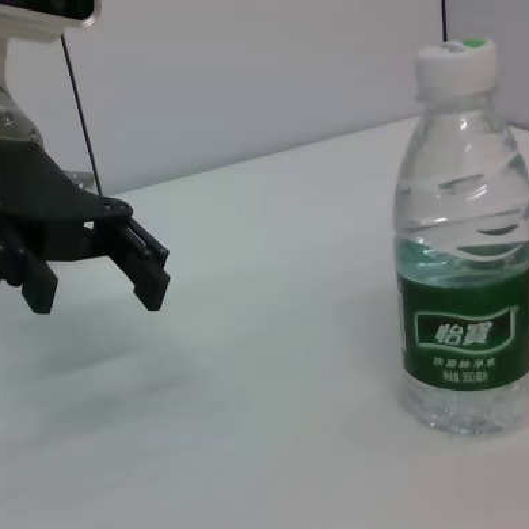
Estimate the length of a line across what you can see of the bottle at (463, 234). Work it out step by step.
Real size ≈ 17.9 cm
Edge pixels: (463, 41), (463, 433)
Size in the image = 433 - 41 = 392 px
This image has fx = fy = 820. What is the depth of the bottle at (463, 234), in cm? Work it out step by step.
Distance from the camera = focal length * real size / size in the image = 820 * 17.9 / 392 = 37.4 cm
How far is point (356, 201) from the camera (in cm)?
73.0
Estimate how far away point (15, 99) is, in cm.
84.3
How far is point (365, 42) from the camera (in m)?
0.89
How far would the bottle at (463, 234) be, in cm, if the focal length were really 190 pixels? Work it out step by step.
Distance from the camera = focal length * real size / size in the image = 190 * 17.9 / 392 = 8.7 cm
